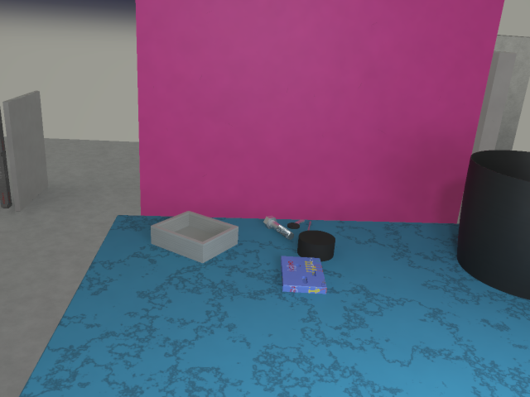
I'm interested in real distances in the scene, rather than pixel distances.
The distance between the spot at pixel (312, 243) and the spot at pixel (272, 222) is 12 centimeters.
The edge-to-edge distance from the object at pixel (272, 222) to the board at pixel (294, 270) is 7 centimeters.
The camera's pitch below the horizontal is 19°.
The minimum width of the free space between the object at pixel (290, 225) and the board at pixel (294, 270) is 12 centimeters.
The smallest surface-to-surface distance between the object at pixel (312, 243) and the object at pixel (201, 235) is 9 centimeters.
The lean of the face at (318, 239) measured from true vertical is 90°.
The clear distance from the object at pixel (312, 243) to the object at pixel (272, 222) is 2 centimeters.
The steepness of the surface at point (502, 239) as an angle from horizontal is 86°.
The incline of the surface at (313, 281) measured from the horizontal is 0°.
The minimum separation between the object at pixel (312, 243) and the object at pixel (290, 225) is 6 centimeters.
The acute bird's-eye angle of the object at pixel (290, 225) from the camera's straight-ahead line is 24°.
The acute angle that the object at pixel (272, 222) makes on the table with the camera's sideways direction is 59°.
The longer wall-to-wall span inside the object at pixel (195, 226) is 9 centimeters.
